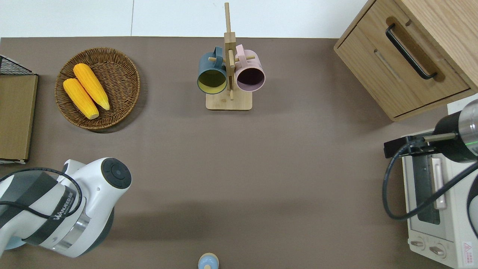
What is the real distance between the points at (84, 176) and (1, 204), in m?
0.13
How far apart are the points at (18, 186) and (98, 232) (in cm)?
14.2
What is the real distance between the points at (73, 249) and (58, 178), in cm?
19.5
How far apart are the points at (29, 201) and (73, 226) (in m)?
0.07
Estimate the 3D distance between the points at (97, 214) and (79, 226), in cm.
3.2
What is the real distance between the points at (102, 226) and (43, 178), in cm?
12.6
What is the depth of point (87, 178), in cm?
47.6
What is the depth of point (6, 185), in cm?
38.6
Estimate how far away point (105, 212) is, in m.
0.47
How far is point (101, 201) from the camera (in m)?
0.46
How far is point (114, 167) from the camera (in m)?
0.50
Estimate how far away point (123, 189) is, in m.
0.49
